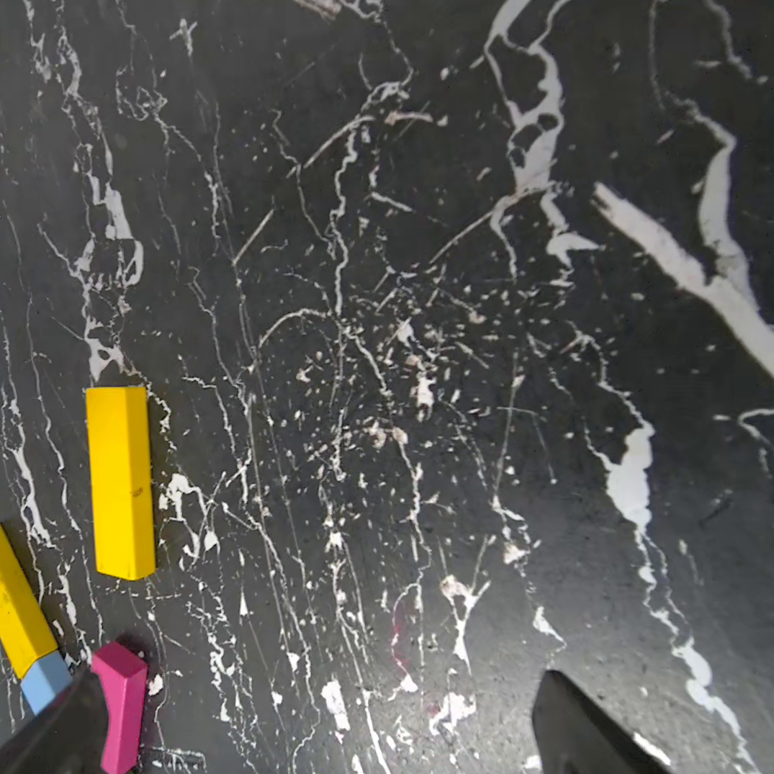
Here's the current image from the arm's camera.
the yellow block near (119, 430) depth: 23.9 centimeters
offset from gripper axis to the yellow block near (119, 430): Left: 10.2 centimeters, down: 2.3 centimeters
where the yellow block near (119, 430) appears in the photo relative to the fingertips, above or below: Above
